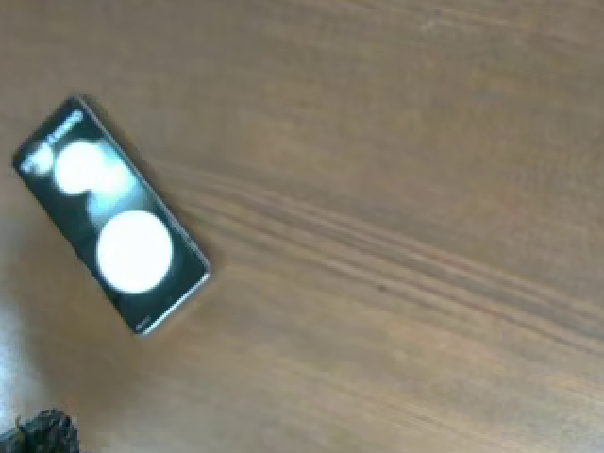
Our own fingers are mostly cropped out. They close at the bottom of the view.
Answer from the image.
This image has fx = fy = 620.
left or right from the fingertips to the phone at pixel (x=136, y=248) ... Left.
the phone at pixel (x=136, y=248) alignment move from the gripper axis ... 165 millimeters to the left and 115 millimeters down.
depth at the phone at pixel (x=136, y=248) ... 418 millimeters.
